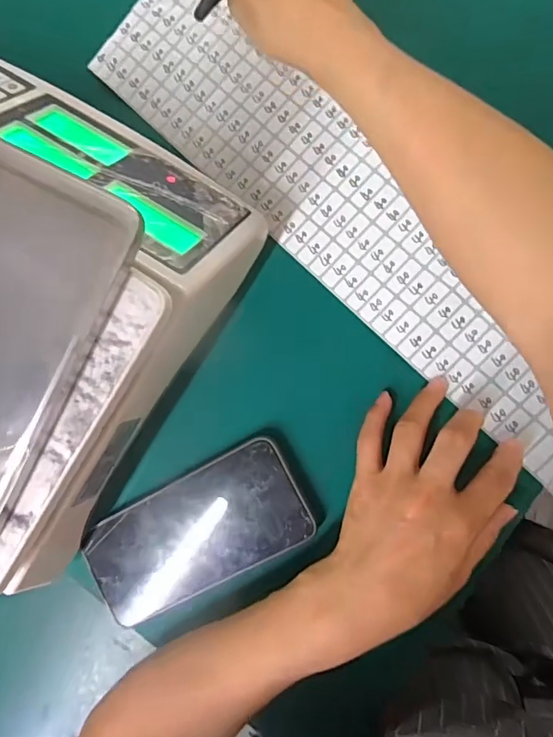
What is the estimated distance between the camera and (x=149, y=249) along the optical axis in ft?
0.876

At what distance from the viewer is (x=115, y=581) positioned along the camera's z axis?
344 millimetres

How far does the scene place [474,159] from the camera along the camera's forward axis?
210 mm

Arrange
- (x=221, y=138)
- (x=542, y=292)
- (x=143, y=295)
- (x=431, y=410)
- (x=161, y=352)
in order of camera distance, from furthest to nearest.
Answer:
(x=221, y=138)
(x=431, y=410)
(x=161, y=352)
(x=143, y=295)
(x=542, y=292)

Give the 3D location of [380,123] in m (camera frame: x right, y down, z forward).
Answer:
(0.050, -0.121, 0.238)

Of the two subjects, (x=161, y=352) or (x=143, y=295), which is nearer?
(x=143, y=295)

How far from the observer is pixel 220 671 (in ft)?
0.973

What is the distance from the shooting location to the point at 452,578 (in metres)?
0.279

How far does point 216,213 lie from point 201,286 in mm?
58

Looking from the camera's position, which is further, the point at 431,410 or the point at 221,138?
the point at 221,138

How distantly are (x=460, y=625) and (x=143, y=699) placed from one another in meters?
0.257

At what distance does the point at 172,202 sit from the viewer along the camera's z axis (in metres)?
0.293

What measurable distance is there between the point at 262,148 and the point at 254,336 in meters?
0.138

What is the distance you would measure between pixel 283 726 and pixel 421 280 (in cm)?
38.5

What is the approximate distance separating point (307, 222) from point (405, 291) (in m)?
0.085

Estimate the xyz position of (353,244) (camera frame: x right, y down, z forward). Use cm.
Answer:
(5.4, -8.9, 34.5)

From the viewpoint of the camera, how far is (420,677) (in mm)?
410

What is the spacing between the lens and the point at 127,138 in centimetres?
31.7

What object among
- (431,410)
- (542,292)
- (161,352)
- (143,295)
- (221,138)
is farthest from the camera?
(221,138)

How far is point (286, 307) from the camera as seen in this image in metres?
0.348

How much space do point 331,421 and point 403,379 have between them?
5.8cm

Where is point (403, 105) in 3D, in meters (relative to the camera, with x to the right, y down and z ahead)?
(0.058, -0.123, 0.226)

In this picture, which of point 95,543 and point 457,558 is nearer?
point 457,558
